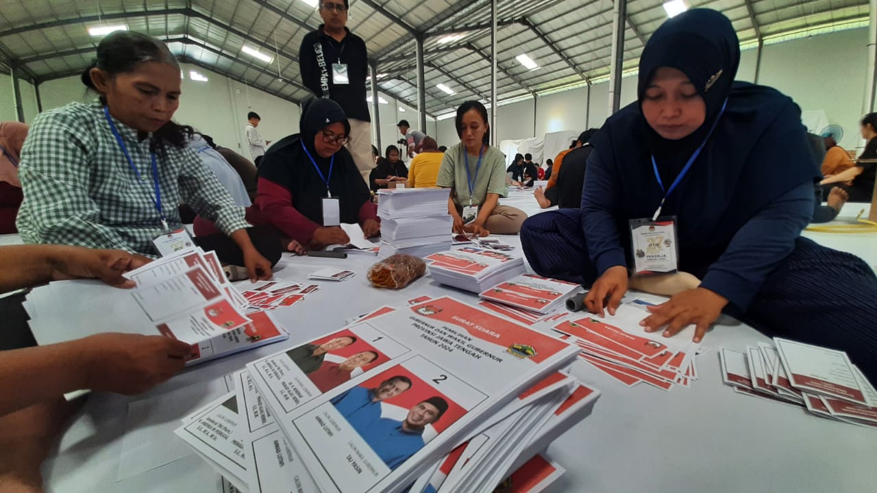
I'm wondering whether the id badge seen at [654, 246] is less wide than 21 cm. Reply YES or NO. YES
I need the actual distance from the id badge seen at [654, 246] to the plastic bag of snacks seen at [397, 271], not the on-screen one. Give it in cm. About 67.4 cm
How far does the plastic bag of snacks seen at [397, 271] extend at its longest? Give it in cm. About 17.0 cm
